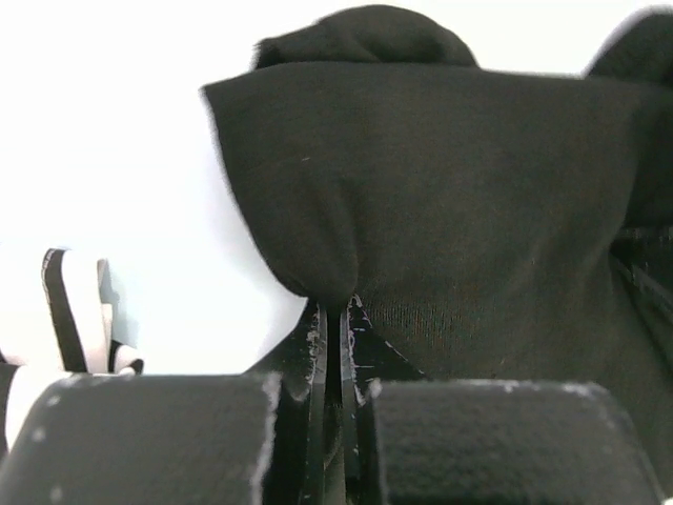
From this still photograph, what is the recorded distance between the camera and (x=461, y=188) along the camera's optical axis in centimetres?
13.9

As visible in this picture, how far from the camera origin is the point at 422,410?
0.106ft

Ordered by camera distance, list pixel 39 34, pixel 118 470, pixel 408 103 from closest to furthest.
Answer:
1. pixel 118 470
2. pixel 39 34
3. pixel 408 103

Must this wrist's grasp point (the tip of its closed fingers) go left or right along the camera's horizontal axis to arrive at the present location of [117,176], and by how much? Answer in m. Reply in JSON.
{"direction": "left", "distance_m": 0.062}

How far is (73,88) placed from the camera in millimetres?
111

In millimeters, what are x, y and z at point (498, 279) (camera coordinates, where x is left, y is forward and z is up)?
(-59, 147, -10)

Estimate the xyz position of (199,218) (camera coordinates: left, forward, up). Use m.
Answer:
(0.043, 0.129, 0.011)

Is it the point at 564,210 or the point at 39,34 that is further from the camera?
the point at 564,210

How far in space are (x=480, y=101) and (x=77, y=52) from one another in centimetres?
12.3

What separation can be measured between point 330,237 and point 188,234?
4.5 centimetres

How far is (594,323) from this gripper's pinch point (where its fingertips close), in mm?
106

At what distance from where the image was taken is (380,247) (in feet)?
0.44

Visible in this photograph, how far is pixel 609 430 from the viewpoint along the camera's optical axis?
31 mm

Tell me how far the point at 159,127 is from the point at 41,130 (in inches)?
1.19

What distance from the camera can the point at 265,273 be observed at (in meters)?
0.14

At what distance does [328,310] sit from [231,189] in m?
0.05

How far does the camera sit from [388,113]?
0.13 meters

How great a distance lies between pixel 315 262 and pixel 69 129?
0.08m

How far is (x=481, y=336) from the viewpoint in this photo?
5.85 inches

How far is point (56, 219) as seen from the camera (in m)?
0.12

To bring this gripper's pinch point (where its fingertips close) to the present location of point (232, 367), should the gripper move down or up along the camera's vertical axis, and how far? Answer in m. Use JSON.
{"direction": "down", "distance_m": 0.023}

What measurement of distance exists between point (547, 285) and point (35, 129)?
17.5cm

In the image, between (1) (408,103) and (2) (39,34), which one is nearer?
(2) (39,34)

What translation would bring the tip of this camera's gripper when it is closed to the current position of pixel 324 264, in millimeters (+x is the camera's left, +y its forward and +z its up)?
(2, -23, 14)

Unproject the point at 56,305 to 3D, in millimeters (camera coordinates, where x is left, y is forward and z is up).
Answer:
(79, 116, -15)

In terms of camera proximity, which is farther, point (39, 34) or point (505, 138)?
point (505, 138)

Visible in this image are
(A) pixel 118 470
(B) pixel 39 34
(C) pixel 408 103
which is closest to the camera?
(A) pixel 118 470
